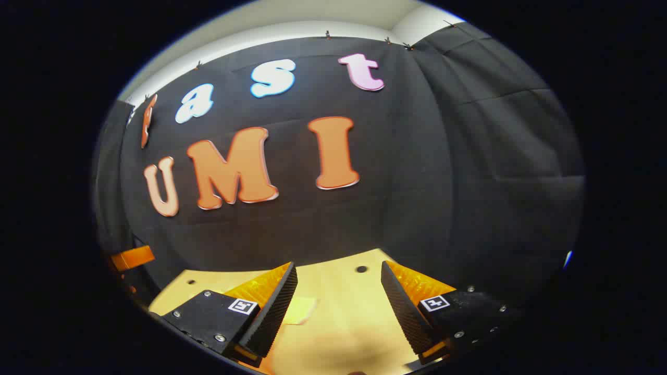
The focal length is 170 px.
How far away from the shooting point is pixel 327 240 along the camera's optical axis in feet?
2.249

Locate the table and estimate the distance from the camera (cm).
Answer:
(344, 291), 43.4 cm

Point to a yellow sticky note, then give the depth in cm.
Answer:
(300,310), 35.8 cm

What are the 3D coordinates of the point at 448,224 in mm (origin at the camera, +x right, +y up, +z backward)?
(424, -138, -504)

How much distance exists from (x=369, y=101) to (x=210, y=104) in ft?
2.225

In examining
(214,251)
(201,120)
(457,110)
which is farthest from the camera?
(214,251)

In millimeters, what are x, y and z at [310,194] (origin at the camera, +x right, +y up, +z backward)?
(-88, -12, -621)

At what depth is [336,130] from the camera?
1.935ft

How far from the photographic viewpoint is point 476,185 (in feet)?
1.338

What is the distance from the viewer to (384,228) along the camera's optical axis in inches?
29.05

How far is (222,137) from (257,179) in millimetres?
242

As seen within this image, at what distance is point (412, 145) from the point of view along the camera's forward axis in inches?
24.07

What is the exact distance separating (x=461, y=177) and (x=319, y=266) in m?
0.672

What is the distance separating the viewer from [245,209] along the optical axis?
1.920 feet

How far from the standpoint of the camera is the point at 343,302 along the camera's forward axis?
37.9cm

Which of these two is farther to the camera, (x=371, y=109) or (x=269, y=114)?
(x=371, y=109)

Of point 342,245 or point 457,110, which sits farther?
point 342,245

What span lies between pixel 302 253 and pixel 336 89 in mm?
797

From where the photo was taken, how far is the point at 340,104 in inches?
22.59
